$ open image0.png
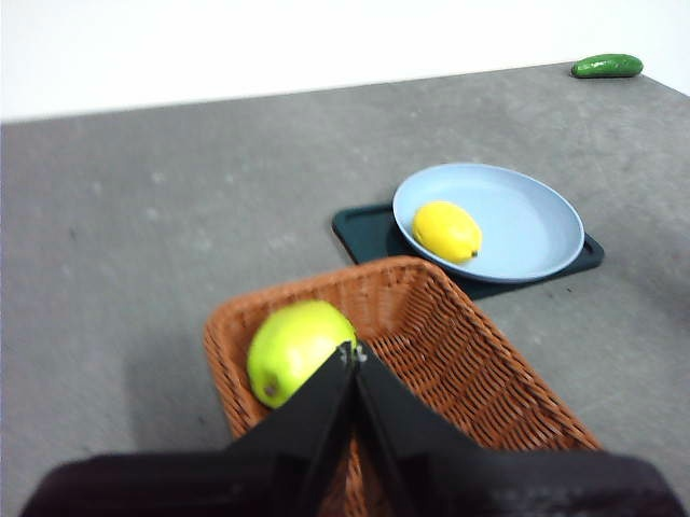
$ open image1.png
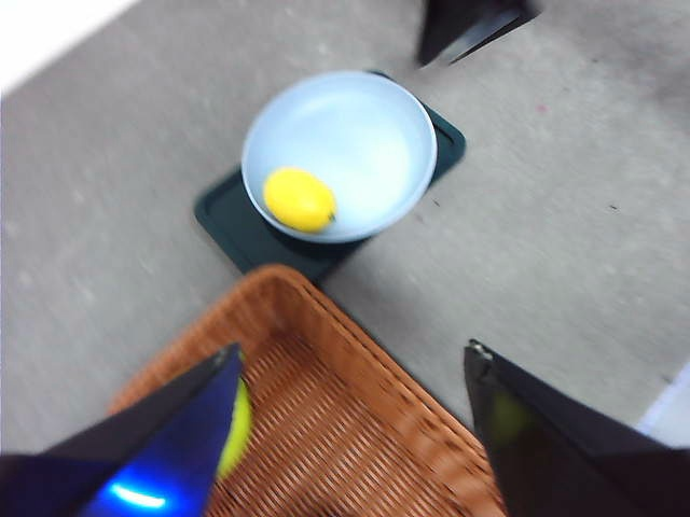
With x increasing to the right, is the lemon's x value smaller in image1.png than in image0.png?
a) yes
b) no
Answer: a) yes
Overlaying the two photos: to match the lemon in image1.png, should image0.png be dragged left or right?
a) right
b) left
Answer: b) left
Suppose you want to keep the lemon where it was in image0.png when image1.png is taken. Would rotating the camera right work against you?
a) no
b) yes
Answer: b) yes
